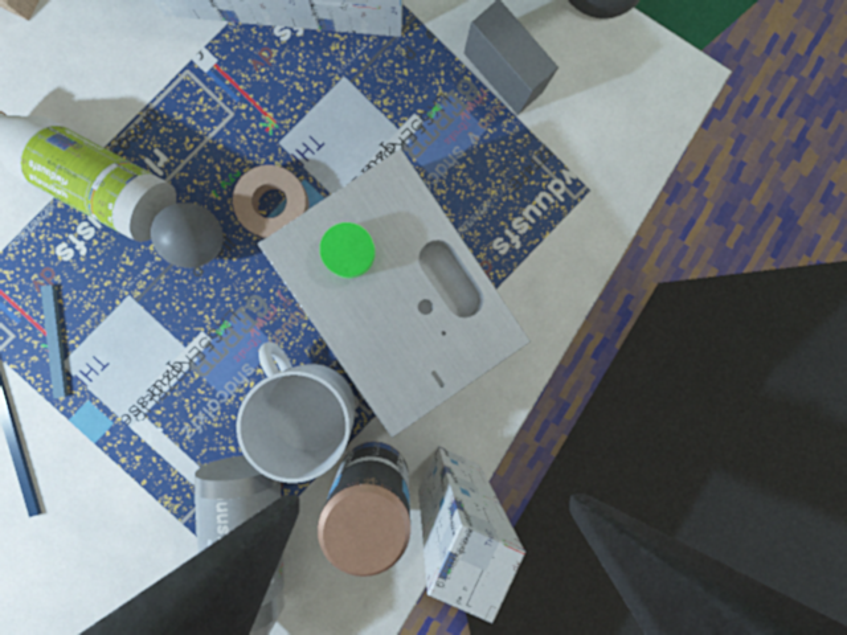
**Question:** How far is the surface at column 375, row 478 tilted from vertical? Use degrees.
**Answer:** ~0°

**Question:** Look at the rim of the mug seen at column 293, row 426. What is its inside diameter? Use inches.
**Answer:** ~3 inches

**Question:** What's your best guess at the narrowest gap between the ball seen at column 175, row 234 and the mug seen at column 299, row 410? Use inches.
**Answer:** ~4 inches

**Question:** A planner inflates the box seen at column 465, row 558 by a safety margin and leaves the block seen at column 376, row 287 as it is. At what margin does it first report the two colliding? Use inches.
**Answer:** ~2 inches

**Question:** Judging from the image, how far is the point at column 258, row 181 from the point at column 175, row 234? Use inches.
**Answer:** ~3 inches

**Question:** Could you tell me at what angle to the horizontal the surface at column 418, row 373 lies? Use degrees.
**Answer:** ~0°

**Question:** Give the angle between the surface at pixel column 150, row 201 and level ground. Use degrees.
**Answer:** ~90°

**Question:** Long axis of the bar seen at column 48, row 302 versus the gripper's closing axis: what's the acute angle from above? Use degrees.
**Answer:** ~84°

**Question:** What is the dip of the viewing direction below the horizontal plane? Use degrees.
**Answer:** ~87°

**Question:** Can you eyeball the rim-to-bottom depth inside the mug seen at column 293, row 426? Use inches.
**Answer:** ~3 inches

